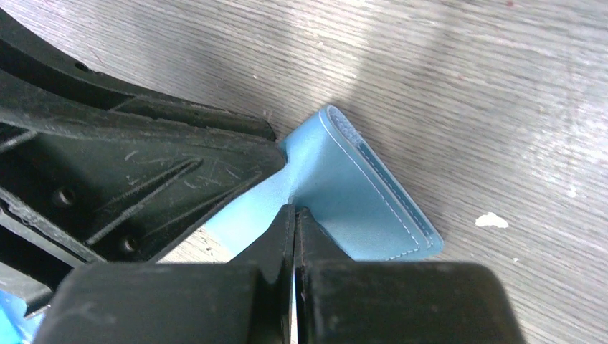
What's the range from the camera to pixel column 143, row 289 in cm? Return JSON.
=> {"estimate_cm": 3.3}
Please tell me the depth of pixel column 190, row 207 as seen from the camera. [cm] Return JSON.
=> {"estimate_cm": 12.9}
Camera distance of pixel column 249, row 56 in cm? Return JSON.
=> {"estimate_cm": 13.8}
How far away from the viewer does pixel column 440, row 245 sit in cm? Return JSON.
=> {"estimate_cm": 12.8}
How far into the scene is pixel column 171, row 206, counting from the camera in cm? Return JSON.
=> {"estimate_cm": 12.6}
